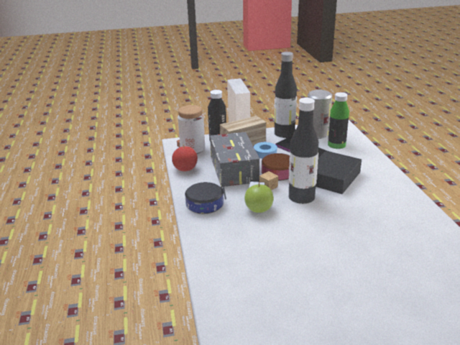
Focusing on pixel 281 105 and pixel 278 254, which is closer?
pixel 278 254

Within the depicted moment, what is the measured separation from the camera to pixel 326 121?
1352 millimetres

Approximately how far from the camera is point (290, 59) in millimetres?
1293

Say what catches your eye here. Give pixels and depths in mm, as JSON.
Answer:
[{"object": "bottle", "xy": [338, 122], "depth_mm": 1281}]

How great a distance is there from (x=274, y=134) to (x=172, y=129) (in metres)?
1.720

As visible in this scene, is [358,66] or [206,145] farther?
[358,66]

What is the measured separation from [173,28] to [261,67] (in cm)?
171.0

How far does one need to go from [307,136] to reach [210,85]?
2.799 meters

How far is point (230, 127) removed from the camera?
130.6 centimetres

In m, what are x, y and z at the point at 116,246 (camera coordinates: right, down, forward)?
(-0.472, 0.305, 2.045)

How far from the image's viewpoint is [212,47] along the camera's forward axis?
466.9 centimetres

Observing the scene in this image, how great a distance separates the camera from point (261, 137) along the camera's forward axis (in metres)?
1.345

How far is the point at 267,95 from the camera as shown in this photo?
3523 millimetres

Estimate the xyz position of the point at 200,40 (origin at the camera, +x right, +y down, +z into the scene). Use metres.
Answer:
(-0.288, -1.305, 4.886)

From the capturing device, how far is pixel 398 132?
2.928 metres

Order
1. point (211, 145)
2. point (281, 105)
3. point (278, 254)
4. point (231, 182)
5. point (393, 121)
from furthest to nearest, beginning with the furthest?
point (393, 121) → point (281, 105) → point (211, 145) → point (231, 182) → point (278, 254)

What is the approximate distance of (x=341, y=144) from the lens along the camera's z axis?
1312 mm

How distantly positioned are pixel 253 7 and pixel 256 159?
3494mm
